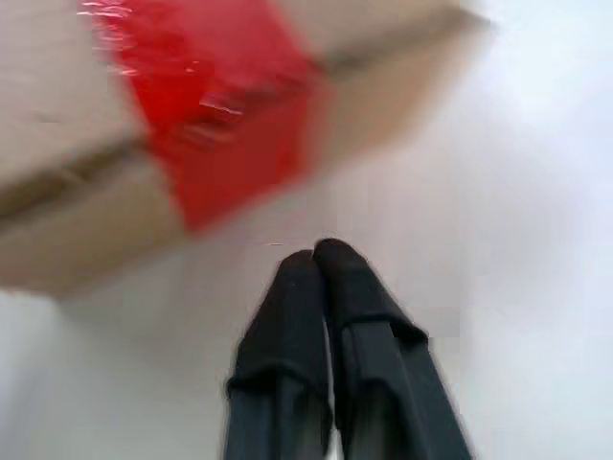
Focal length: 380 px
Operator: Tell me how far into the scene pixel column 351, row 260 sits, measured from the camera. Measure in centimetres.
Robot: 7.8 centimetres
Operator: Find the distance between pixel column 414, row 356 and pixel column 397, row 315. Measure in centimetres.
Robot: 0.7 centimetres
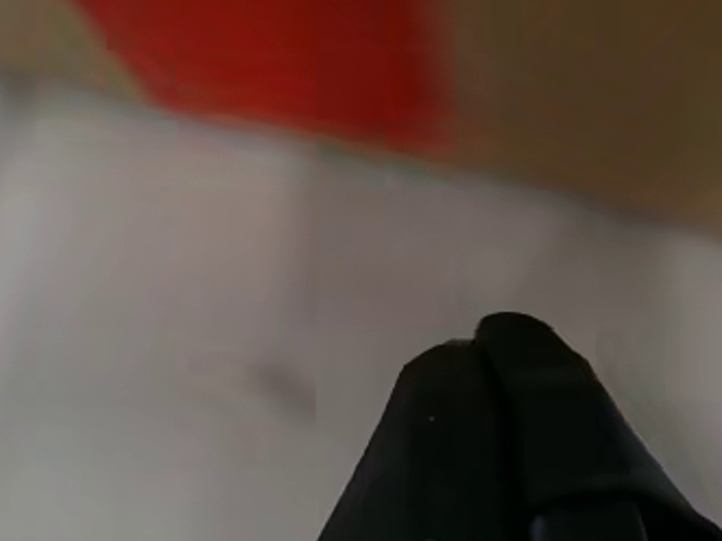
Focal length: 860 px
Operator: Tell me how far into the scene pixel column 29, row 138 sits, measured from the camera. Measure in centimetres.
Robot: 14.5 centimetres
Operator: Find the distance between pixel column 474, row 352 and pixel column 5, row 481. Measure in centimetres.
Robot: 7.8 centimetres
